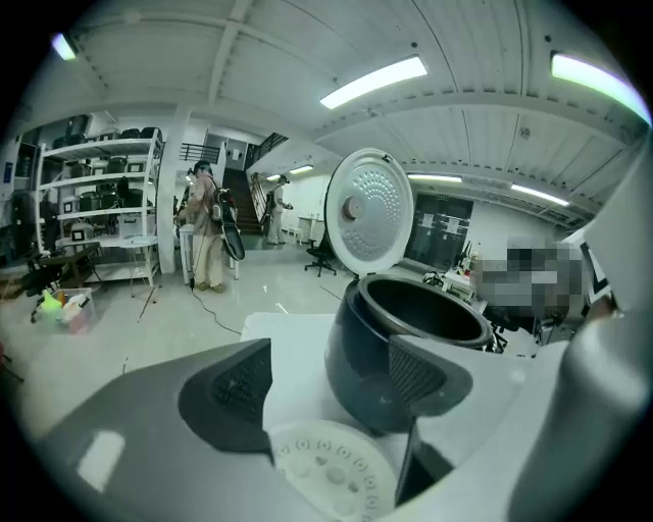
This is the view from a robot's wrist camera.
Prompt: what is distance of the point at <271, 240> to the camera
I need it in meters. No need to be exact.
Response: Its depth is about 4.21 meters.

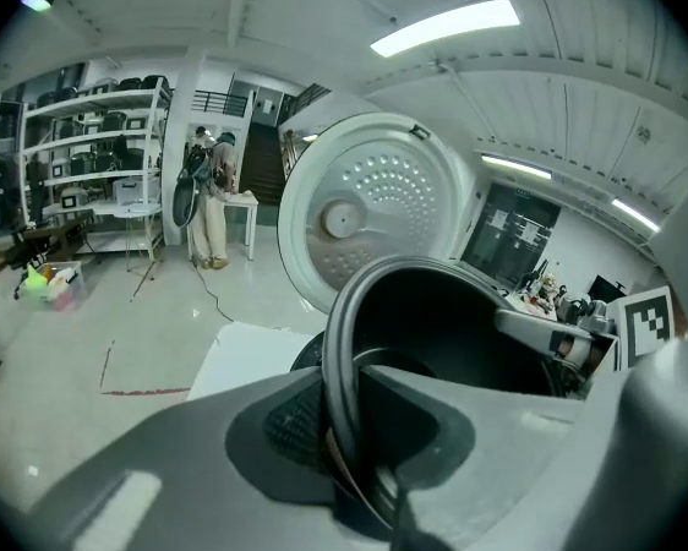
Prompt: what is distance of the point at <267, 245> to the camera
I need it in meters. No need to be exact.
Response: Its depth is about 2.78 meters.

